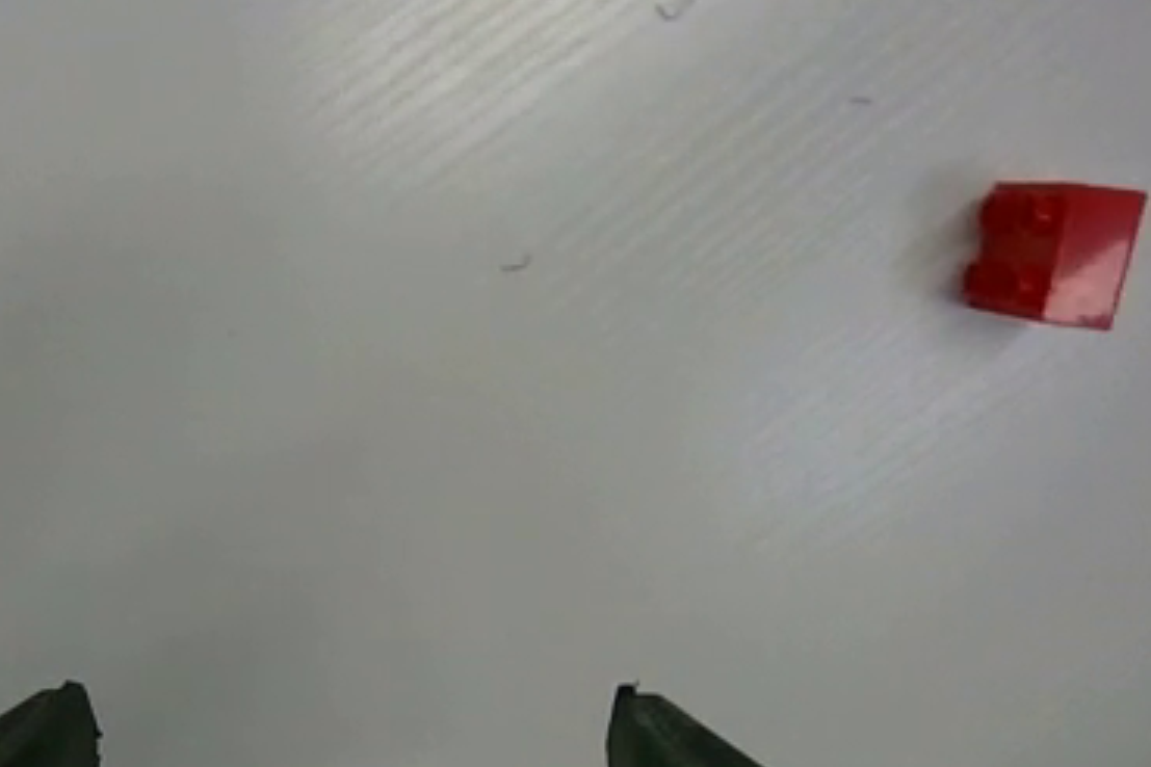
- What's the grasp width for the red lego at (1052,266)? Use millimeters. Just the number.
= 35
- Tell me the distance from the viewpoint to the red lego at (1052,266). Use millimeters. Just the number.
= 278
